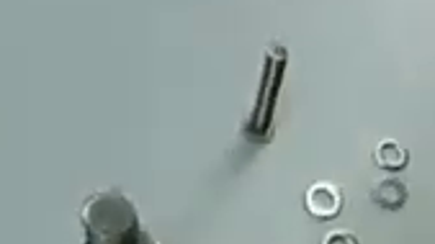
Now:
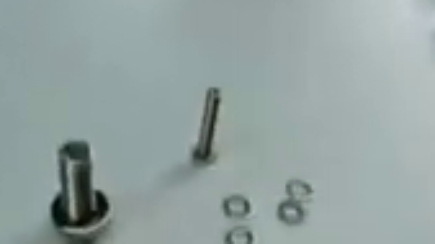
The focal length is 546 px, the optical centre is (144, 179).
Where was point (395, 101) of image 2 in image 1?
out of view
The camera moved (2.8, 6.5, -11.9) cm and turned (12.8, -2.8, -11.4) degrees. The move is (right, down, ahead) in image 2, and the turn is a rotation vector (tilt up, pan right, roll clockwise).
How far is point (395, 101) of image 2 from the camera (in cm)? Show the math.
In image 1: out of view, so can't triangulate
Estimated depth ≈ 45.7 cm
